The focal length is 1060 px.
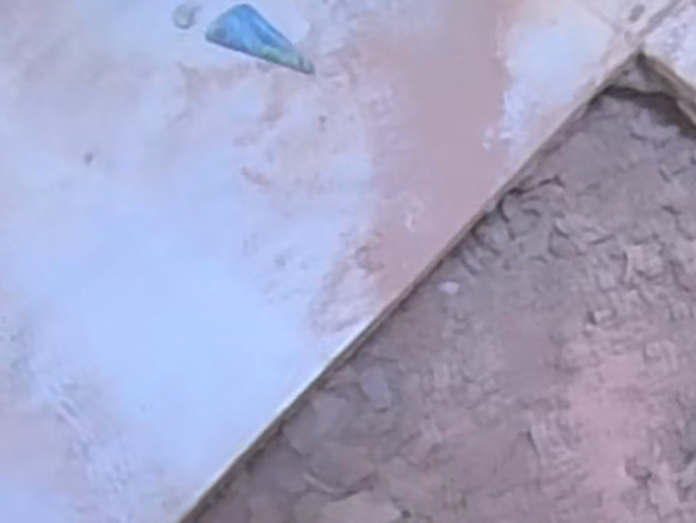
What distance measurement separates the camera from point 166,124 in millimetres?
537

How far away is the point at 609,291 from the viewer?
0.549 metres

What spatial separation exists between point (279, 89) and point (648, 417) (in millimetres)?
248

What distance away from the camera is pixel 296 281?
0.511 meters

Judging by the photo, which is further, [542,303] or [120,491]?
[542,303]

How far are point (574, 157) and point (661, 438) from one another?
154 millimetres

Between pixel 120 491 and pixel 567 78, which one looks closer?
pixel 120 491

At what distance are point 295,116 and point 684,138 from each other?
210mm

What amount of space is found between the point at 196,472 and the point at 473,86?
9.15 inches

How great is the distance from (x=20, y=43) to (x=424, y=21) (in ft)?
0.678

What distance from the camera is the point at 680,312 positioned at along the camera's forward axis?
21.32 inches

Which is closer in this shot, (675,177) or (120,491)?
(120,491)

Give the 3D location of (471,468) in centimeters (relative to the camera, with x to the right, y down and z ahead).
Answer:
(6.2, 10.4, 53.0)

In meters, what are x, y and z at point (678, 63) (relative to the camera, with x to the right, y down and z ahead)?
(0.166, -0.099, 0.536)

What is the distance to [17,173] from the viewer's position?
532 millimetres

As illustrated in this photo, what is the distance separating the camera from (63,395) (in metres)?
0.501

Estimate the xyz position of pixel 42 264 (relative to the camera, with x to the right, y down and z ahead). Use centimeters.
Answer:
(-14.7, 0.2, 51.6)

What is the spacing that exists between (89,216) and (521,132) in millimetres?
216

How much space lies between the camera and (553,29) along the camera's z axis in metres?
0.545

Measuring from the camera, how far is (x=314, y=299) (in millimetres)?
508

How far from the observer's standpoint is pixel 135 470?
1.608 ft
